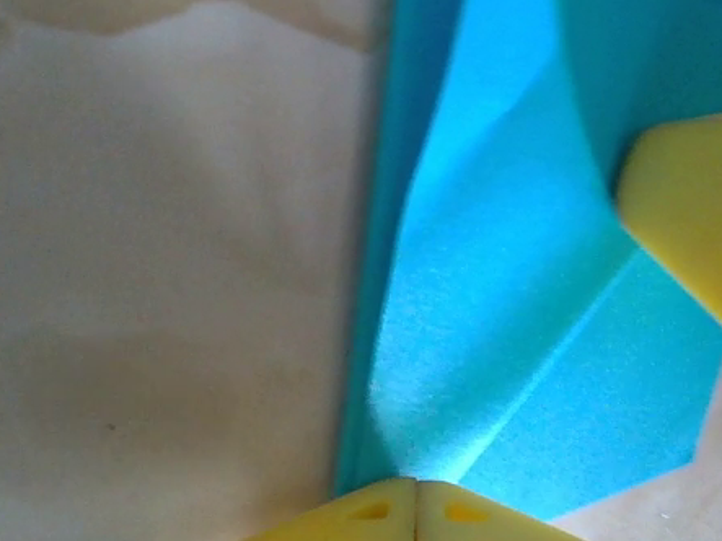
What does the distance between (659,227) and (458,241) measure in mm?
30

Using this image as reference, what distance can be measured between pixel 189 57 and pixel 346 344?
0.039 meters

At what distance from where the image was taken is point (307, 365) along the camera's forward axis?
0.081m

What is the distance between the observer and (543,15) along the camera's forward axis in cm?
8.0

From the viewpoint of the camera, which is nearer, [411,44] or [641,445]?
[411,44]

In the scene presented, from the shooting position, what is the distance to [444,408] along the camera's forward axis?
9.4cm

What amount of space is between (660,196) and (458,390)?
0.041m

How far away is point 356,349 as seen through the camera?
84 millimetres

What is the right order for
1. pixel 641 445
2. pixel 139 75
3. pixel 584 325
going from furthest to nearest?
1. pixel 641 445
2. pixel 584 325
3. pixel 139 75

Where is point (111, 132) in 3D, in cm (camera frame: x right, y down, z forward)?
(-2.3, -1.3, 6.1)

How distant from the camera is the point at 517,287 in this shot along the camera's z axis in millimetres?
94

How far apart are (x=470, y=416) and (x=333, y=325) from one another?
31mm

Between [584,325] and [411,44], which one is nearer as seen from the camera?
[411,44]

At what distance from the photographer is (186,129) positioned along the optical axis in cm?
6.5

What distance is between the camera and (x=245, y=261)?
0.237 feet

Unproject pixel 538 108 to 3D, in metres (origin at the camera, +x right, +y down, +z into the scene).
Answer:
(0.024, -0.022, 0.085)

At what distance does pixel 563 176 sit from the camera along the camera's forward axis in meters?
0.091

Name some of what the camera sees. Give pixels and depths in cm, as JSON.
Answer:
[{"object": "paper", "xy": [535, 372], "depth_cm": 10.3}]
